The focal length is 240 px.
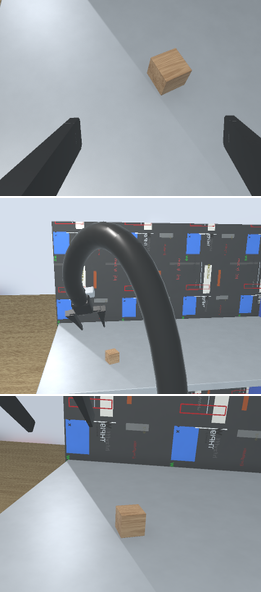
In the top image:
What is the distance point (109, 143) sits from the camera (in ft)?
1.125

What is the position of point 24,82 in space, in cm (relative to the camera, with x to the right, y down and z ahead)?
(-15.8, -2.6, 37.4)

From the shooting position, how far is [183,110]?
1.217ft

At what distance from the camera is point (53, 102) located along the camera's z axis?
0.363m

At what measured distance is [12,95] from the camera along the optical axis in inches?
14.34

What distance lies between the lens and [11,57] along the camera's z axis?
1.283 feet

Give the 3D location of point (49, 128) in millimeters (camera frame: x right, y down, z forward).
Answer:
(-110, 40, 347)

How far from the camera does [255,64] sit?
0.421m

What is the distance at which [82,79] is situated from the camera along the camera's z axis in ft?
1.255

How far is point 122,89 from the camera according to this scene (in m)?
0.380

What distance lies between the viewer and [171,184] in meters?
0.325
